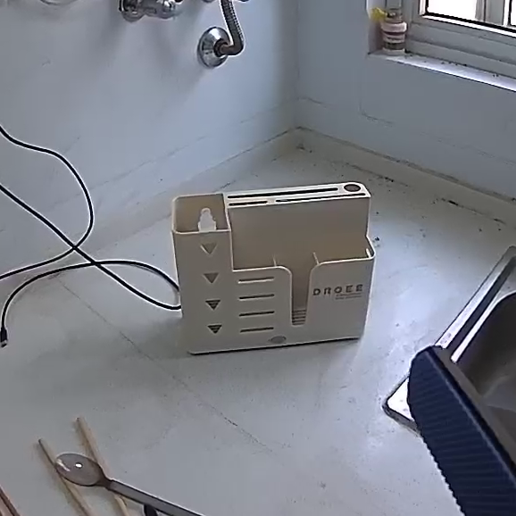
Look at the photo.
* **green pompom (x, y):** not visible
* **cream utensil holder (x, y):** (270, 273)
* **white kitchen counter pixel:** (284, 415)
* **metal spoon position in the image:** (123, 486)
